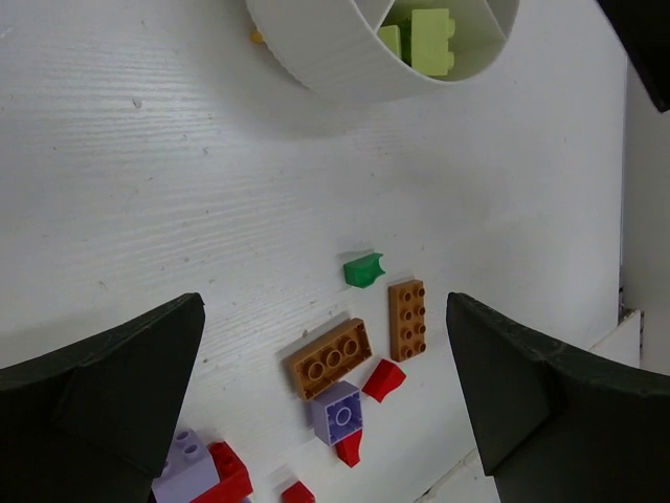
Quick question: the purple lego seen at (x=336, y=408) or the red lego seen at (x=387, y=377), which is farther from the gripper's fingertips?
[1] the red lego
[2] the purple lego
Answer: 1
To get to the purple lego seen at (x=336, y=408), does the dark green lego seen at (x=361, y=271) need to travel up or down in the frame?
[1] down
[2] up
Answer: 1
Would the gripper be moving away from the dark green lego seen at (x=361, y=271) if it shifted to the right?
[1] No
[2] Yes
Answer: 1
Will moving the gripper forward by 20 centimeters overshoot the dark green lego seen at (x=361, y=271) at the fingertips?
[1] Yes
[2] No
Answer: 1
